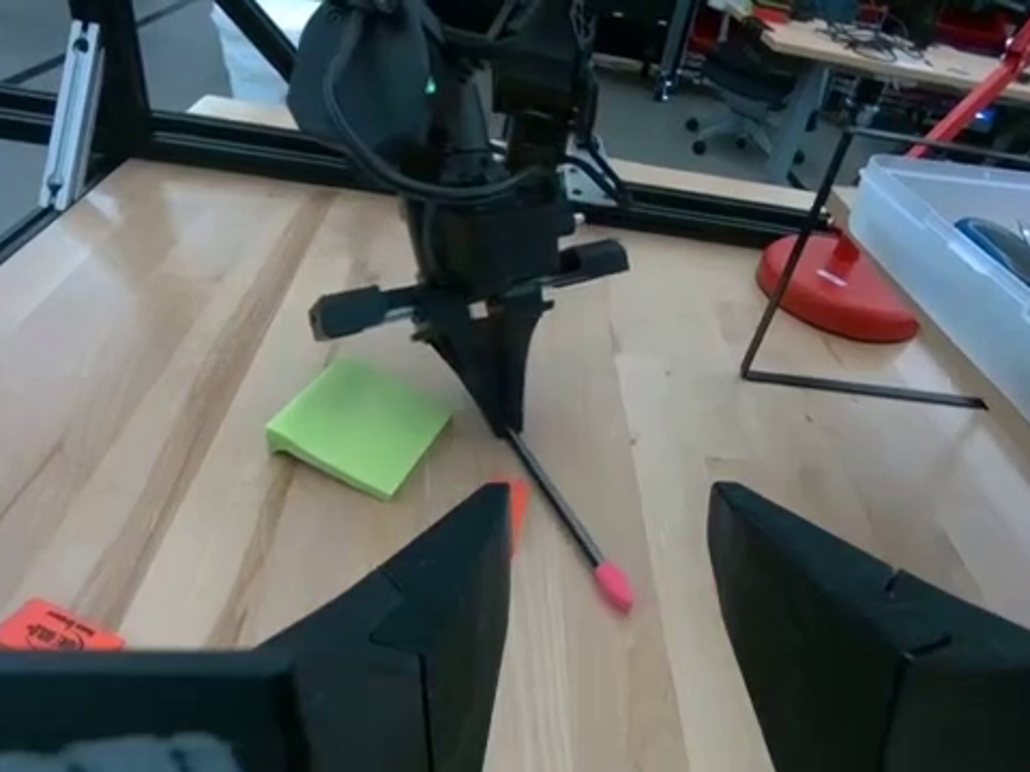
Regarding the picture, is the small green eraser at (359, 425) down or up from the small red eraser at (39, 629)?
Up

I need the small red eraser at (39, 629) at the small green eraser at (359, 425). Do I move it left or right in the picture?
Right

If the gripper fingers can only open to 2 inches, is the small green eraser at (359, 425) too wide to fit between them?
Yes

